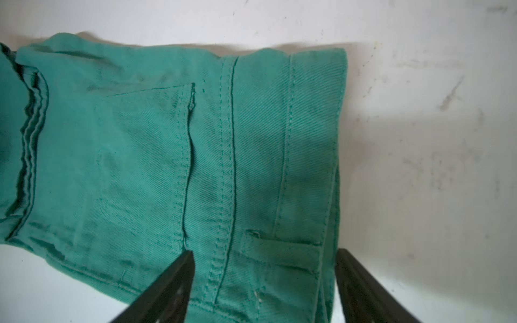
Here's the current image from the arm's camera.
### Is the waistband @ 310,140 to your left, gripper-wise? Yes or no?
No

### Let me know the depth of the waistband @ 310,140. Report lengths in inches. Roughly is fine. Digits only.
5

